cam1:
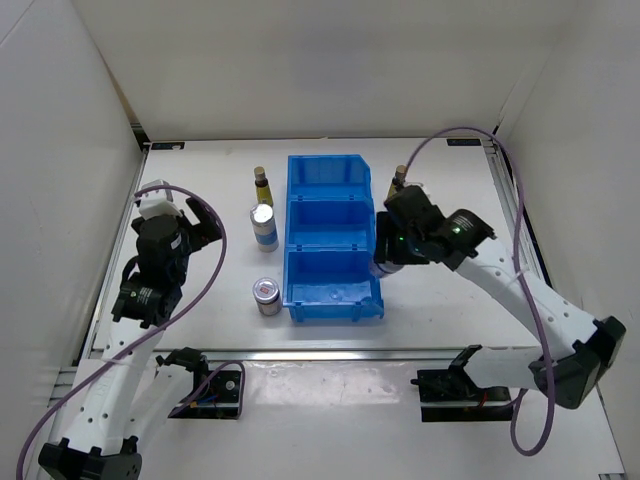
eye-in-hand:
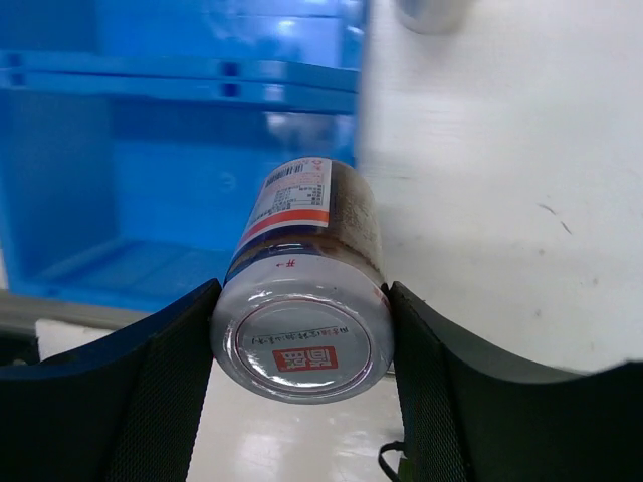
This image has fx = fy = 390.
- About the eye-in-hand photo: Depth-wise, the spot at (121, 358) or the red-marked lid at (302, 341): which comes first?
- I'd say the spot at (121, 358).
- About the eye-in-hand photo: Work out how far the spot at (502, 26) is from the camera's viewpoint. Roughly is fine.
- Maybe 0.28 m.
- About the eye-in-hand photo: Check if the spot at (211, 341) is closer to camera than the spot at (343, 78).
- Yes
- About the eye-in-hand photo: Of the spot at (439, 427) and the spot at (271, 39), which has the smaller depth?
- The spot at (439, 427) is closest.
